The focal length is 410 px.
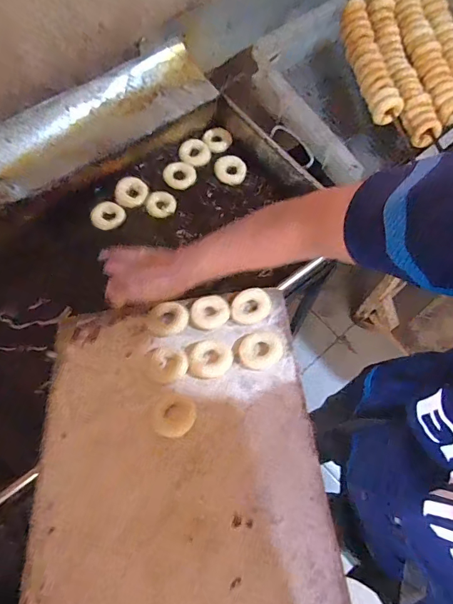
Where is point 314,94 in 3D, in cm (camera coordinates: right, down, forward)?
(24.3, -57.3, 113.4)

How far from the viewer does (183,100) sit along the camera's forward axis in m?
0.954

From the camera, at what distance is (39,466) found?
25.15 inches

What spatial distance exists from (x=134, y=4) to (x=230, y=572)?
3.293 ft

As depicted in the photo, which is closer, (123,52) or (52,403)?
(52,403)

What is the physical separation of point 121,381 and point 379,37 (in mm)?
1085

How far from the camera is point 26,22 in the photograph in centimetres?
71.2

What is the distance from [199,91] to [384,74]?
1.497ft

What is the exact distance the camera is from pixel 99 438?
65.4cm

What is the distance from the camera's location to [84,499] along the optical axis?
603 millimetres

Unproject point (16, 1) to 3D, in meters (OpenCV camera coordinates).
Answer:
(-0.346, -0.496, 0.677)

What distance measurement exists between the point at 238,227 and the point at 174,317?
280 millimetres

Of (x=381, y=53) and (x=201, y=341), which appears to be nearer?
(x=201, y=341)

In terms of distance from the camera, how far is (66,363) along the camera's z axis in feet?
2.381

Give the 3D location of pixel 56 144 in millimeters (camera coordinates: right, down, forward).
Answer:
(-364, -337, 879)

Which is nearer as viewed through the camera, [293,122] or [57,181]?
[57,181]

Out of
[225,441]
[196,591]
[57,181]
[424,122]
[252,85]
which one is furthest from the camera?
[252,85]

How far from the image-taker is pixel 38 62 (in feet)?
2.559

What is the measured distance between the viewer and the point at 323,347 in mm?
1683

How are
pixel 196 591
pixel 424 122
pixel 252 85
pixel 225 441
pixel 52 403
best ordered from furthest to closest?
pixel 252 85
pixel 424 122
pixel 52 403
pixel 225 441
pixel 196 591

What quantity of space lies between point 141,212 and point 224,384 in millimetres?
465

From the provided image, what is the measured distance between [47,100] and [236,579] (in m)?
0.925

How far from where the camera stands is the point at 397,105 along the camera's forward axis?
99.0 centimetres
